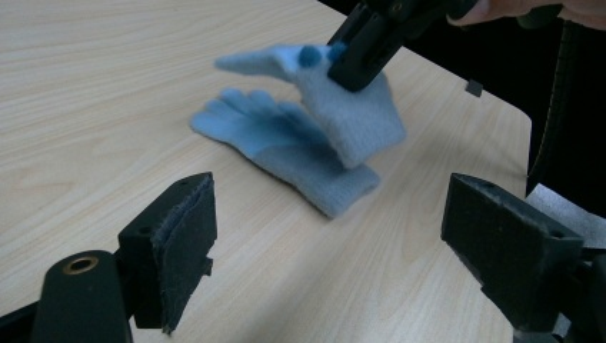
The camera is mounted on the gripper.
What's the depth to the spot at (x=452, y=267)? Give it in inches. A rough figure will do.

8 inches

Locate a matching light blue knitted glove and estimate the distance from the camera (inches).

(x=286, y=153), 8 inches

